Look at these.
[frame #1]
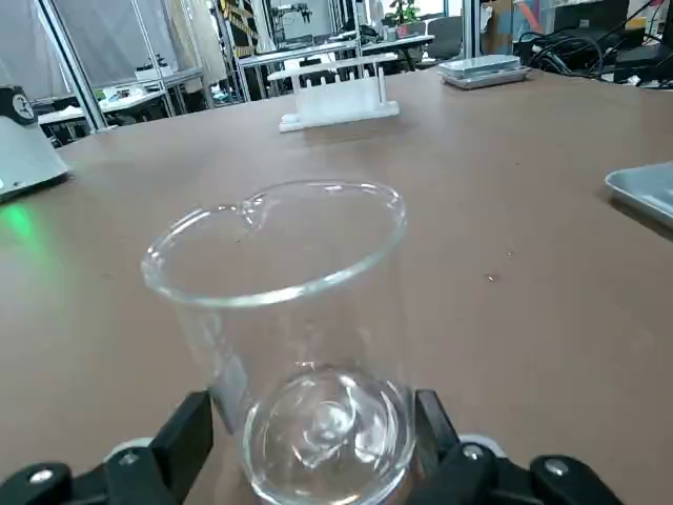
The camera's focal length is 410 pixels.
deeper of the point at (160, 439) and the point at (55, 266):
point at (55, 266)
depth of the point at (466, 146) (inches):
19.5
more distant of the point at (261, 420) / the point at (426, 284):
point at (426, 284)
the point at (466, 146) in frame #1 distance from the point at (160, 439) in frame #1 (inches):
18.6
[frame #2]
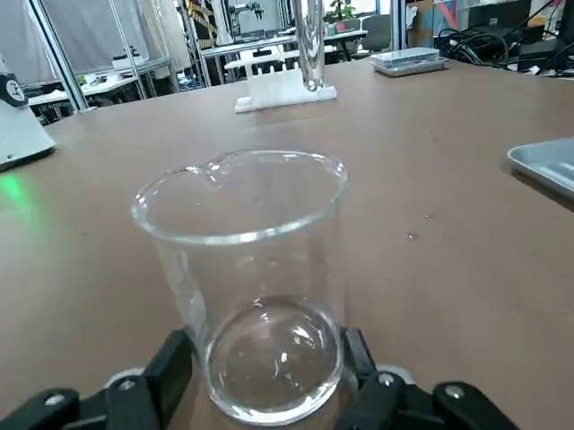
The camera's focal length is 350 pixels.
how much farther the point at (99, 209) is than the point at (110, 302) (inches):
6.2
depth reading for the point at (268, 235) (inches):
5.2
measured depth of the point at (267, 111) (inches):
28.4
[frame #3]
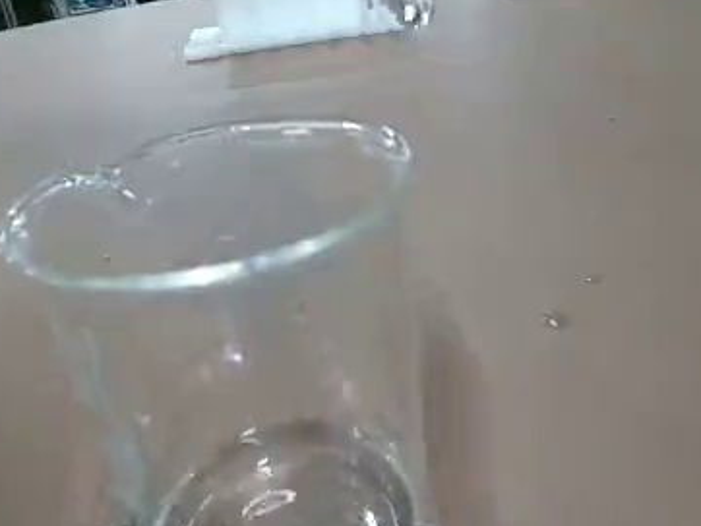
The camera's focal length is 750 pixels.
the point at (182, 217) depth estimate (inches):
7.4
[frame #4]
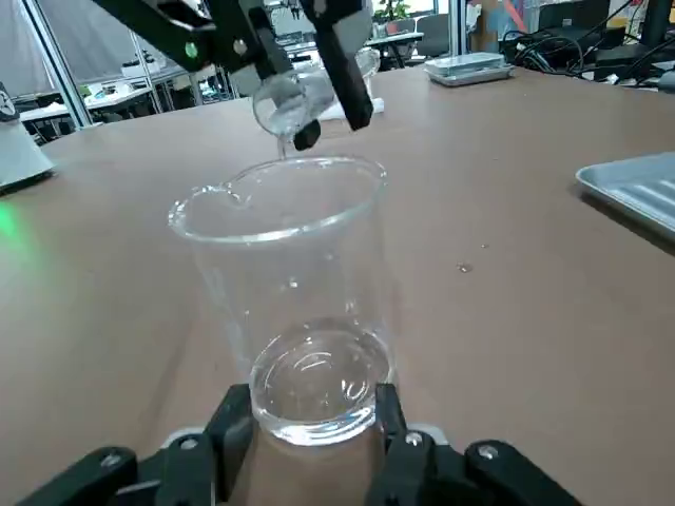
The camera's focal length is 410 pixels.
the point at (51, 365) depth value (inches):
9.4
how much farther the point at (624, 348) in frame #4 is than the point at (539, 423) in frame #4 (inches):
1.0
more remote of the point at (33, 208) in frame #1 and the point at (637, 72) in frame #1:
point at (637, 72) in frame #1
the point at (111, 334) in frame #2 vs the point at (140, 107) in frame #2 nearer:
point at (111, 334) in frame #2
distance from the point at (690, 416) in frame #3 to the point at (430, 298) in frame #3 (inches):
4.1
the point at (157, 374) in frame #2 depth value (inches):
4.4
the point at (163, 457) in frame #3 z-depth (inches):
8.2
